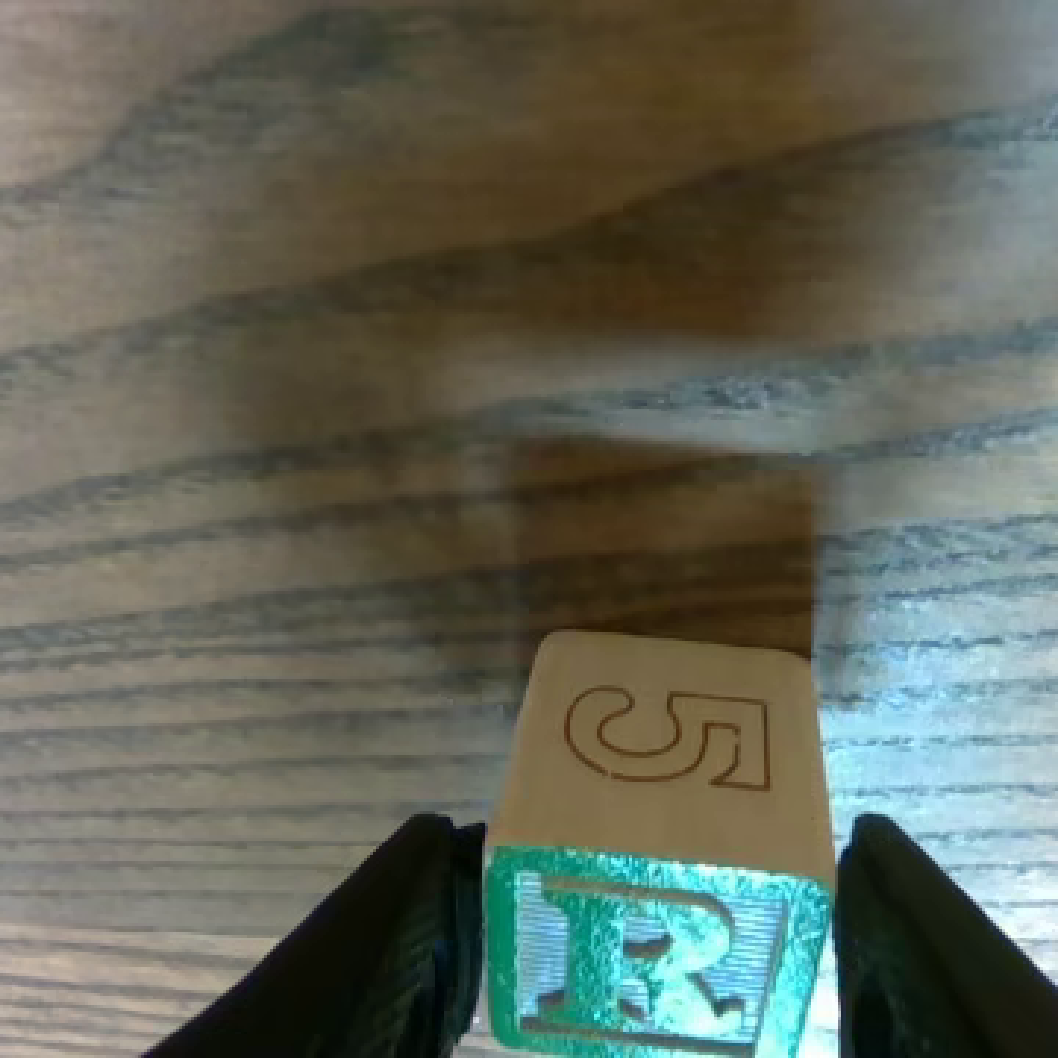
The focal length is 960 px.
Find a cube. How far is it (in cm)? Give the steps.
Location: (659, 841)
Opposite edges: (489, 837), (832, 860)
Apparent size = sqrt((832 - 489)^2 + (860 - 837)^2) = 344 px
Real size ≈ 2.9 cm
Distance from the camera = focal length * real size / apparent size = 960 * 2.9 / 344 = 8.1 cm
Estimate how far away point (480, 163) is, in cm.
8.1
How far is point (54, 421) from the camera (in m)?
0.098
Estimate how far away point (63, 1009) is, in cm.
15.3
